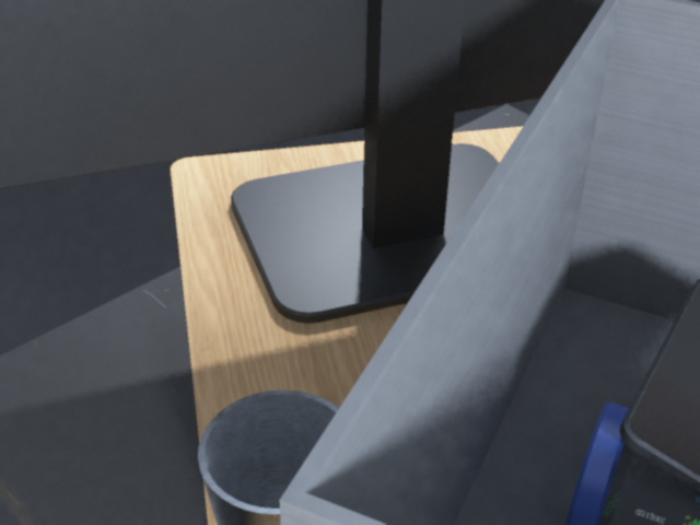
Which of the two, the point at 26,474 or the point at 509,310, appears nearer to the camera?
the point at 509,310

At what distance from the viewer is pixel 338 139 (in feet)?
7.890

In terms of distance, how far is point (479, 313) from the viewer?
0.445 meters

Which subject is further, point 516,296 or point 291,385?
point 291,385

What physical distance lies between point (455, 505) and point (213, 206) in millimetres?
341

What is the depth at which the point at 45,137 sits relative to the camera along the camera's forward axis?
611 mm

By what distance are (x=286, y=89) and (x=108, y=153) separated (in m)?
0.120

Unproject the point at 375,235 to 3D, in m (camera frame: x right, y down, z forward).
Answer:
(0.018, -0.019, 0.712)

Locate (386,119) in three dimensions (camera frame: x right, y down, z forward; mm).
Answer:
(24, -93, 655)

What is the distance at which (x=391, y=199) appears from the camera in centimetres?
69.7

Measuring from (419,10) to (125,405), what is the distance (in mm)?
301

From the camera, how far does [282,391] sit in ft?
1.598

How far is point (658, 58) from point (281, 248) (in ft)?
0.945

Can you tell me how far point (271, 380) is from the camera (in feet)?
2.061

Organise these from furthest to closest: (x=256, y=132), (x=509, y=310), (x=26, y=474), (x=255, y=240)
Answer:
(x=255, y=240)
(x=256, y=132)
(x=26, y=474)
(x=509, y=310)

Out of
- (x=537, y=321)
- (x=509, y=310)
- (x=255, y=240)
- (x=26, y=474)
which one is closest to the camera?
(x=509, y=310)

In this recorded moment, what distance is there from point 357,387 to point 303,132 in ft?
1.237

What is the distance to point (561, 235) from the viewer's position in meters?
0.612

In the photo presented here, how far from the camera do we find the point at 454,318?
0.401 meters

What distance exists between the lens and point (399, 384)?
0.350 metres

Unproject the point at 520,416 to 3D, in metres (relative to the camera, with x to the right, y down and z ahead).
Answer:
(0.102, 0.092, 0.603)

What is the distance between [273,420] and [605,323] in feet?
0.904

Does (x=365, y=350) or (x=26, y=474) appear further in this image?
(x=365, y=350)
